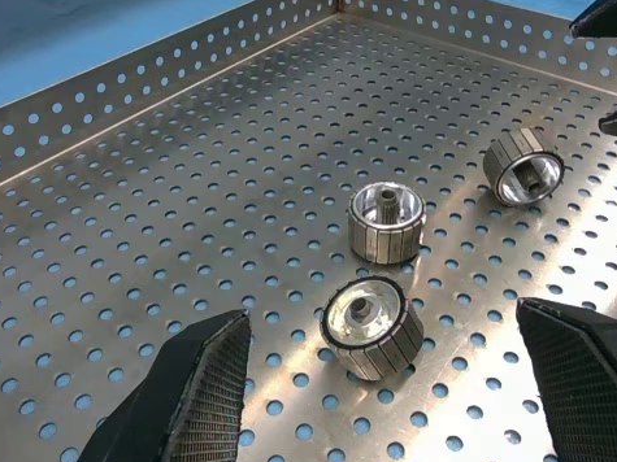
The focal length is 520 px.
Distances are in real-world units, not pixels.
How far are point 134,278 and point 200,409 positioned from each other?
20.8 cm

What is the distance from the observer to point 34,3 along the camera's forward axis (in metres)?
0.524

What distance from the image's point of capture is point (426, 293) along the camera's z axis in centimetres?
25.0

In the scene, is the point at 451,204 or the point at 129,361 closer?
the point at 129,361

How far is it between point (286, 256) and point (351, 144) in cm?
10.4

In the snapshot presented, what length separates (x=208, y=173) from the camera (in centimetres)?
32.4

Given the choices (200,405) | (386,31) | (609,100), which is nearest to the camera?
(200,405)

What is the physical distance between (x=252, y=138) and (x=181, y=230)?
9.0 centimetres

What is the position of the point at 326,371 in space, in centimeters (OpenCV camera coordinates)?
(0.8, 6.3, 22.5)

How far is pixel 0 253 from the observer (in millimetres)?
287

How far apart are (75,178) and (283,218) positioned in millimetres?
139

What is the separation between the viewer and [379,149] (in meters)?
0.333

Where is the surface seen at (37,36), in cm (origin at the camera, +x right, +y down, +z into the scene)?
(-24.0, -17.2, 47.2)

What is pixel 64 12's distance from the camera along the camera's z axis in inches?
19.96

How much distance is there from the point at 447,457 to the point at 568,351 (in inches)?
5.16

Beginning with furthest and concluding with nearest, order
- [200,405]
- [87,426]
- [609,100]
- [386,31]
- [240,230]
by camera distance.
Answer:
[386,31] → [609,100] → [240,230] → [87,426] → [200,405]

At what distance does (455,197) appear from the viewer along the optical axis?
29.9 centimetres

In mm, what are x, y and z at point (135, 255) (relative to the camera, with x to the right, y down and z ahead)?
(-92, 13, 280)

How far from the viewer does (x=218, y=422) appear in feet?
0.271

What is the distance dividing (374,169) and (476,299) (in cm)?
11.1

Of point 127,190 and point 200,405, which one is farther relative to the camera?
point 127,190

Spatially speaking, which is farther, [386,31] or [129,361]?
[386,31]

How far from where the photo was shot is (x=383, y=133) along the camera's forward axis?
13.60 inches
